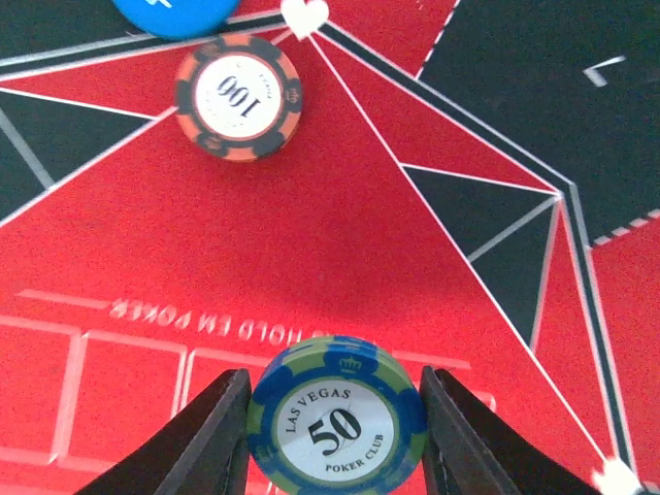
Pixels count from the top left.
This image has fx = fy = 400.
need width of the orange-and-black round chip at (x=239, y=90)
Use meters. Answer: About 0.039 meters
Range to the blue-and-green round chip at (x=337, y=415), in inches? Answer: About 3.4 inches
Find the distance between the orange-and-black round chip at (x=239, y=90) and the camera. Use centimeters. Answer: About 12.6 centimeters
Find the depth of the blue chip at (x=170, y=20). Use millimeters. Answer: About 135 millimeters
